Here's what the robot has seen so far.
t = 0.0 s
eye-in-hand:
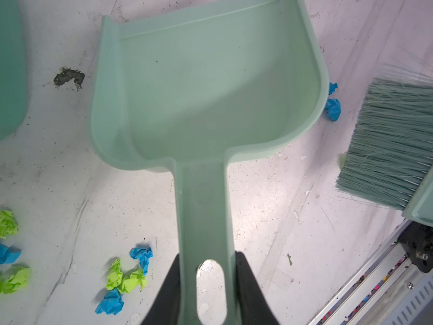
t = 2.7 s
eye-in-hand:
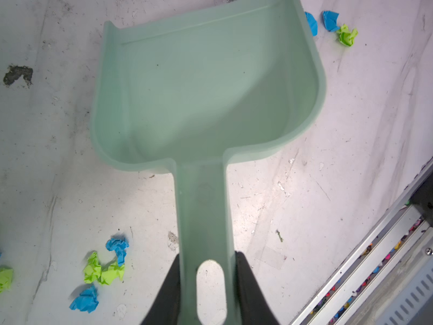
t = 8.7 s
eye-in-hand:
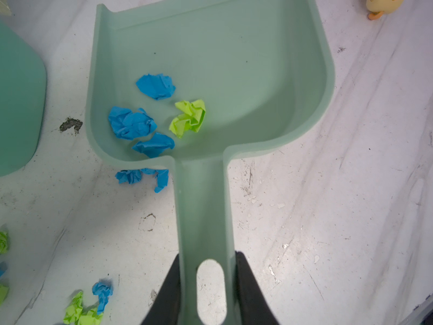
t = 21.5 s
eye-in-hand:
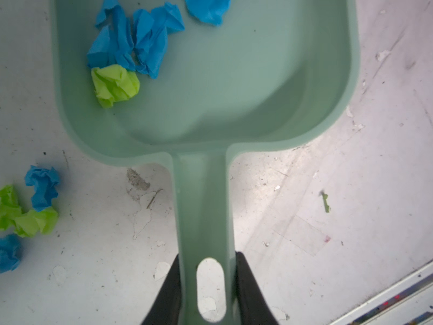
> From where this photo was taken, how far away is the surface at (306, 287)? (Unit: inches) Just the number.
5.9
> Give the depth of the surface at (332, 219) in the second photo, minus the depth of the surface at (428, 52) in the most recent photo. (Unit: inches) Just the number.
5.3
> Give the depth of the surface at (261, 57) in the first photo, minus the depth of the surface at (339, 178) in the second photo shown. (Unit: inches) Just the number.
-4.4
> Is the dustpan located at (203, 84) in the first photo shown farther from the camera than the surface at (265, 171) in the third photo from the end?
No.
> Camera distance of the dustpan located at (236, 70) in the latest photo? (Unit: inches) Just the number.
4.4
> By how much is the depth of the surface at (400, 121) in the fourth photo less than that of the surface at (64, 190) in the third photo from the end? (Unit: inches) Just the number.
3.3
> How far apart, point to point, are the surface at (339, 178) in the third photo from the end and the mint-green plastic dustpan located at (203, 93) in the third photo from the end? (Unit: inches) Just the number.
8.4
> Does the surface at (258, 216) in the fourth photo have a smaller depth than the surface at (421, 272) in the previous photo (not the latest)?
Yes.
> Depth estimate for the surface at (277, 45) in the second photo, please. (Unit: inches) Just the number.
5.2
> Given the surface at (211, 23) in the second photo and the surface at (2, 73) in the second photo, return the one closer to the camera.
surface at (211, 23) in the second photo
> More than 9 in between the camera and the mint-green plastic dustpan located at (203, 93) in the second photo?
No.
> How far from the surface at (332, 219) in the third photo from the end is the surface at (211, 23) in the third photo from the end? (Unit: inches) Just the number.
10.1
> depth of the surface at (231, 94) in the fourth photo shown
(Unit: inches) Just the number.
4.4
